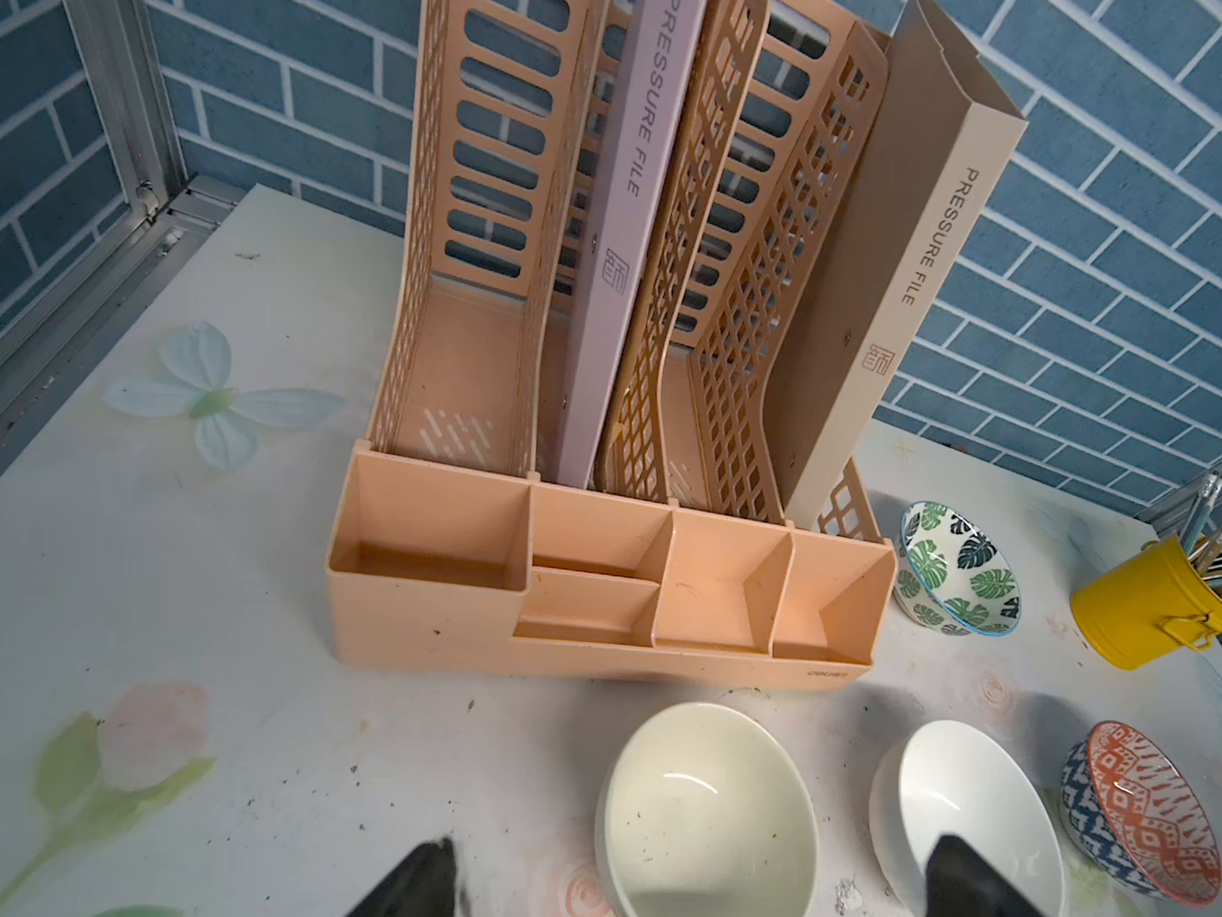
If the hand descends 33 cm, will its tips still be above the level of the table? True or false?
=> false
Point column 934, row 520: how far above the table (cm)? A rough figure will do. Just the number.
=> 4
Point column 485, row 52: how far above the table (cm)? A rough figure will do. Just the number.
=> 17
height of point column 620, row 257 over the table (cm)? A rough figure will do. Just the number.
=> 21
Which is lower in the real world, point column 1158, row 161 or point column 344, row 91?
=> point column 344, row 91
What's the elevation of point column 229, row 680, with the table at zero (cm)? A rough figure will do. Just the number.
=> 0
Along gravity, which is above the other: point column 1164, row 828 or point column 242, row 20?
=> point column 242, row 20
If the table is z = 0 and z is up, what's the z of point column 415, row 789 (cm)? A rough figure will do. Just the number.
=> 0
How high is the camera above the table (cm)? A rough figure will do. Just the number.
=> 33
